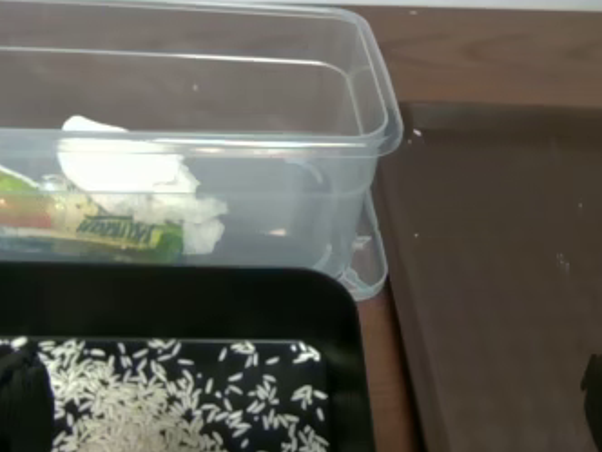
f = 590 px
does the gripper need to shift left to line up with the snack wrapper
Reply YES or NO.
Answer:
YES
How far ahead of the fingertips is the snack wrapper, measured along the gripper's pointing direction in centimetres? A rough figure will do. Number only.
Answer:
15
